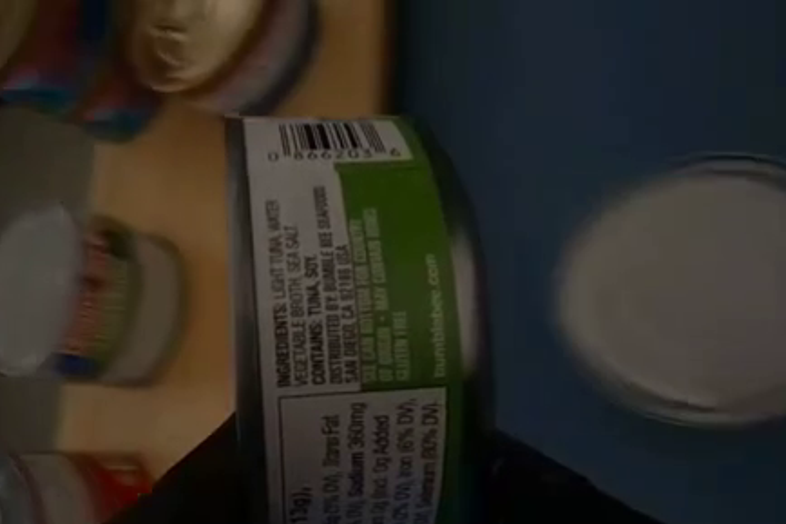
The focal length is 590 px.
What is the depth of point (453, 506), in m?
0.082
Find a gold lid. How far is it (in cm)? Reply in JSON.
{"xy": [189, 37], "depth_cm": 25.2}
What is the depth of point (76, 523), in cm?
24.7
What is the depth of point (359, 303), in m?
0.074
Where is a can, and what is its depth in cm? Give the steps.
Position in the image: (361, 345)
Edge pixels: (237, 350), (485, 341)
Apparent size = √((485 - 237)² + (350 - 341)²) = 248 px
Actual size ≈ 3.2 cm
Depth = focal length × actual size / apparent size = 590 × 3.2 / 248 = 7.6 cm
